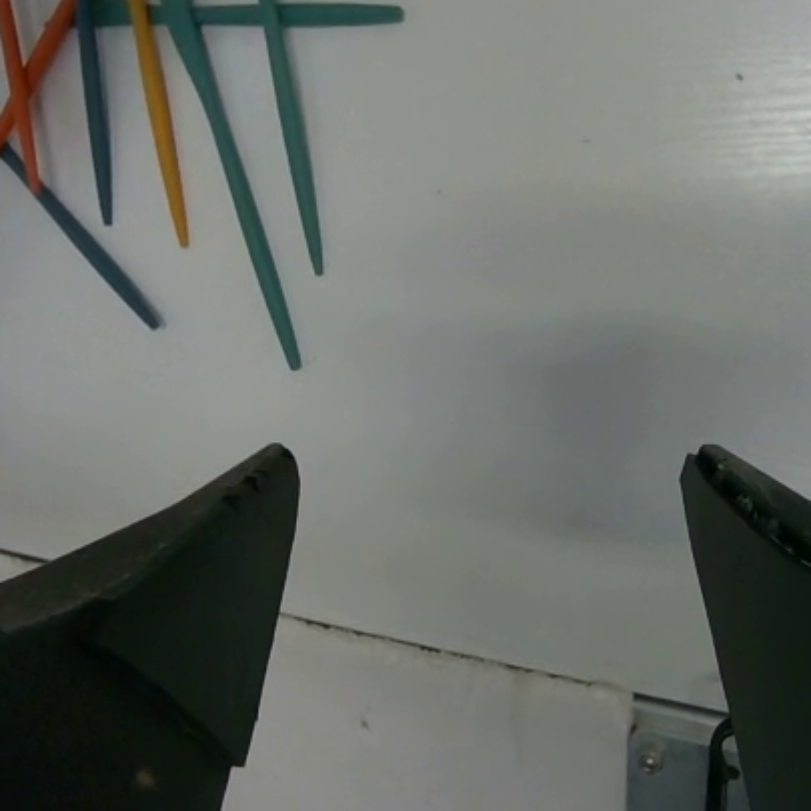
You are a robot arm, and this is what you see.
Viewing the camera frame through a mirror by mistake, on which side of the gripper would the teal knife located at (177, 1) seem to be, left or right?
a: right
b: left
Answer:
a
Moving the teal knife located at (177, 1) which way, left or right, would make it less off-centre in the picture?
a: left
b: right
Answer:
b
